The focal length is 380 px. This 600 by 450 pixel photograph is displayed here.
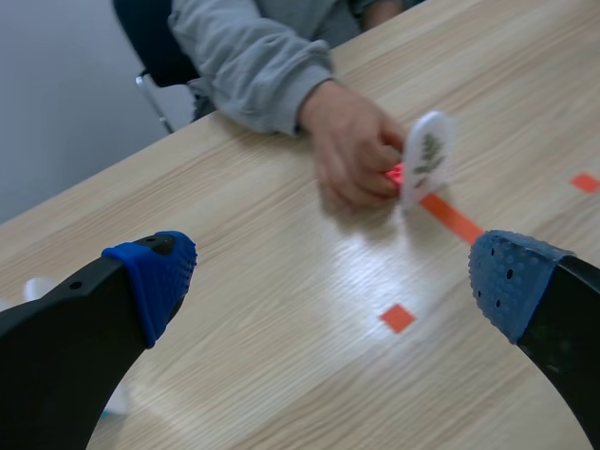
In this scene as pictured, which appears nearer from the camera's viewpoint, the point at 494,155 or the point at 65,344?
the point at 65,344

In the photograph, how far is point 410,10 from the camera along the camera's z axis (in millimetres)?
595

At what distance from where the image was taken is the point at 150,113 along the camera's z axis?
106.7 cm

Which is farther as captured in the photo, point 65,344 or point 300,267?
point 300,267

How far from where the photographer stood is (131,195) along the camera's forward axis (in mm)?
457

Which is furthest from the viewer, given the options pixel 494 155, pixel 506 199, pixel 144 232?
pixel 144 232

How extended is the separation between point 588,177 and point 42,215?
1.997 feet

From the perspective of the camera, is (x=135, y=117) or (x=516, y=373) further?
(x=135, y=117)

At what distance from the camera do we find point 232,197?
41.7cm

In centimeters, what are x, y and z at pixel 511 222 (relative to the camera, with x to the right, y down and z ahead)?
(18.7, -0.2, 32.7)

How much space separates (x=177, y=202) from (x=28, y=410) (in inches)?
15.16

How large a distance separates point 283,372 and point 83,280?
0.771 ft

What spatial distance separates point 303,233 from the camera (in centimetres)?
36.6

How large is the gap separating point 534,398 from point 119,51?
106.9 centimetres

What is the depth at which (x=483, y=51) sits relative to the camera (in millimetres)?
491

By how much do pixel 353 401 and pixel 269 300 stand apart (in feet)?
0.360

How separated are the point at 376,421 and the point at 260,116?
0.325 metres

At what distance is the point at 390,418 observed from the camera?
0.253 metres

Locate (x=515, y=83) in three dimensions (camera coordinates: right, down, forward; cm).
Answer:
(25.5, -16.9, 44.0)

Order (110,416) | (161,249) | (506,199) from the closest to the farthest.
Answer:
(161,249), (110,416), (506,199)

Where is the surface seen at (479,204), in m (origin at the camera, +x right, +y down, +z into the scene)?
(0.168, -0.019, 0.345)

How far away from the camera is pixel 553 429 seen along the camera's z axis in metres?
0.230

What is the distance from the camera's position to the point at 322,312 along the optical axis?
31.1cm
